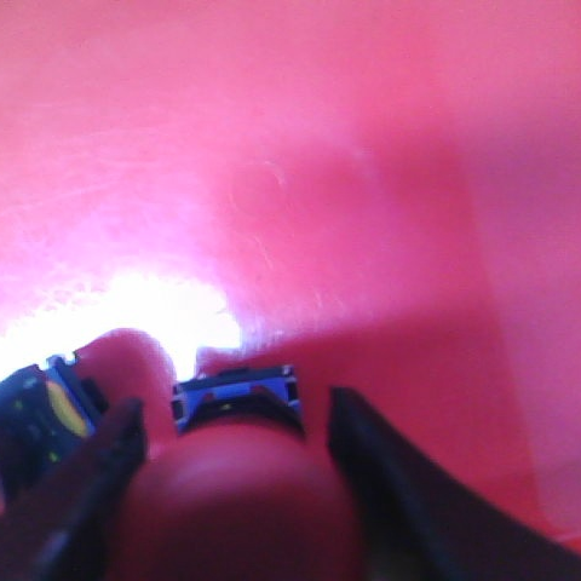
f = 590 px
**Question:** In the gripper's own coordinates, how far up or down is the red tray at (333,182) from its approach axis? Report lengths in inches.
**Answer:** up by 1.5 inches

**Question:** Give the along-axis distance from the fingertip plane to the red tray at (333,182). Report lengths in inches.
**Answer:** ~2.4 inches

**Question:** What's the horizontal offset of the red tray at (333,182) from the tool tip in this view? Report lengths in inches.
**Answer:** right by 0.9 inches

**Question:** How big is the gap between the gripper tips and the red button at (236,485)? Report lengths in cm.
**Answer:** ~3.3 centimetres

